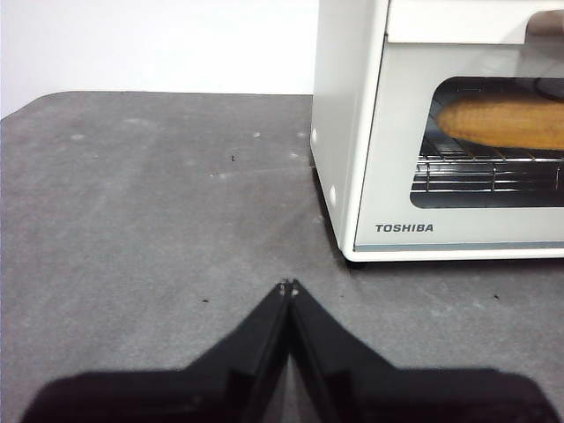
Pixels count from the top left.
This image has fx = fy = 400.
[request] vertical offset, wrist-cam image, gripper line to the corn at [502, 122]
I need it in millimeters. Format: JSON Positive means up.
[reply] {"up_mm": 37}
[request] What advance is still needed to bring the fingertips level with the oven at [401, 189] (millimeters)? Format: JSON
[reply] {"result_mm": 147}
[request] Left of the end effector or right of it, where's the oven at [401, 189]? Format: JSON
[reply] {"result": "right"}
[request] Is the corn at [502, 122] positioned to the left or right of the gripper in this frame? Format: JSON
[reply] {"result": "right"}
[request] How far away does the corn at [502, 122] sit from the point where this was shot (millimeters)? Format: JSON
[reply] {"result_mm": 243}
